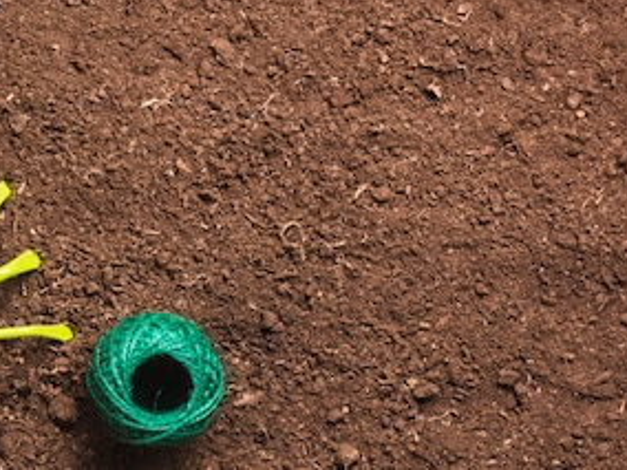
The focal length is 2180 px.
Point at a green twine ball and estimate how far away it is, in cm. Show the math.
Position in the image: (155, 380)
Edges: (96, 345), (215, 413)
Span in pixels = √((215 − 96)² + (413 − 345)²) = 137 px
True span ≈ 7.3 cm
Depth = focal length × true span ÷ span in pixels = 2180 × 7.3 ÷ 137 = 116.2 cm
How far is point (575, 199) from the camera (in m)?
1.219
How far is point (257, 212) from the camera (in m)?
1.219
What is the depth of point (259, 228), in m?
1.218
